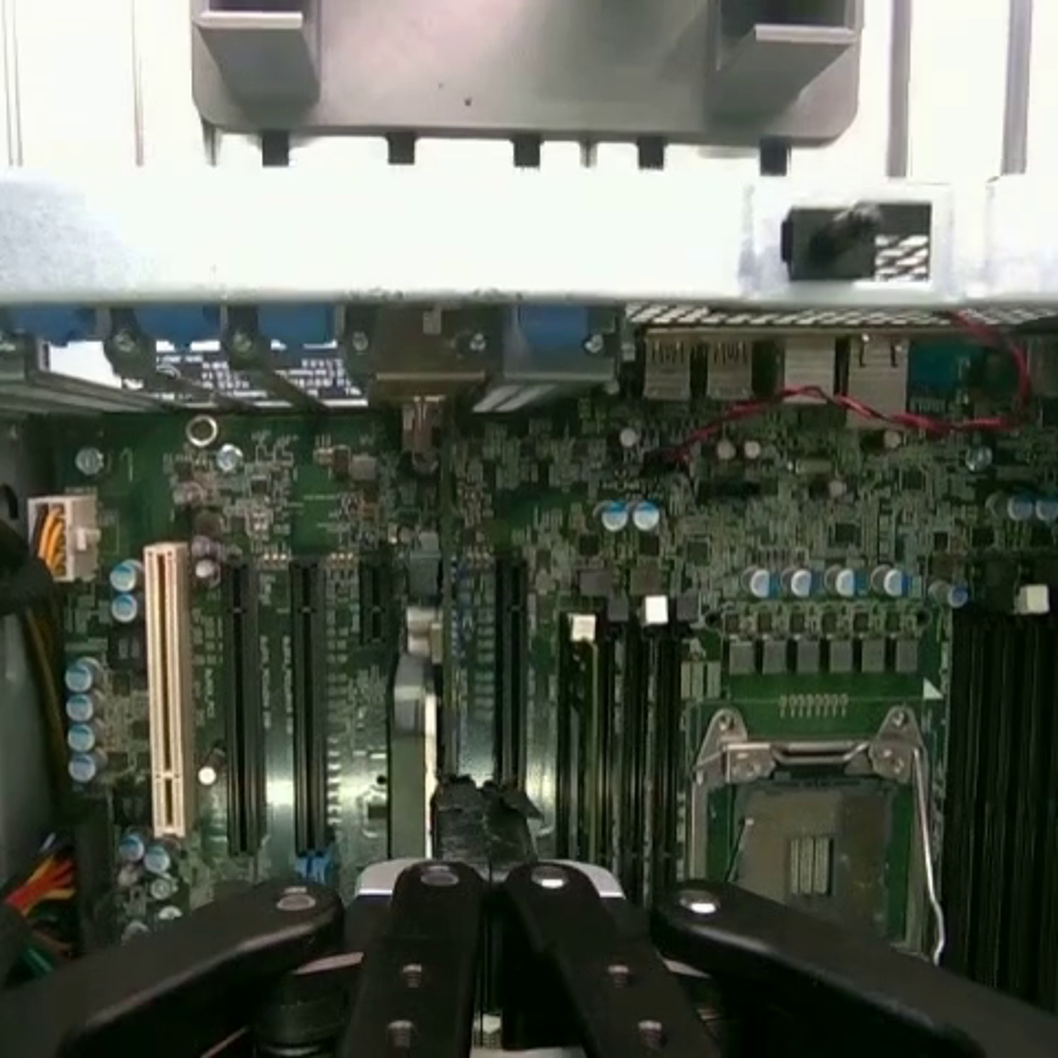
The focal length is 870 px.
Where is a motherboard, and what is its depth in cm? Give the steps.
Position in the image: (655, 607)
Opposite edges: (66, 624), (952, 646)
Size in pixels = √((952 − 66)² + (646 − 624)²) = 886 px
Real size ≈ 27.4 cm
Depth = focal length × real size / size in pixels = 870 × 27.4 / 886 = 26.9 cm
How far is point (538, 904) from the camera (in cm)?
10.1
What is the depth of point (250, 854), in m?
0.268
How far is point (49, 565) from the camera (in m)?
0.228
